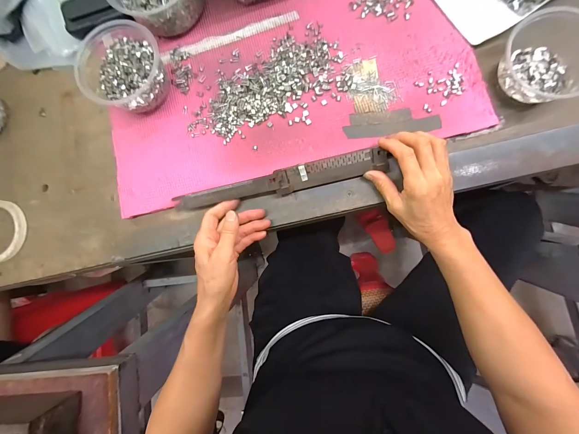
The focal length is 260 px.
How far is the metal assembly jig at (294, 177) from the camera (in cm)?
34.9
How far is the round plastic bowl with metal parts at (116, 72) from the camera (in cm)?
36.9
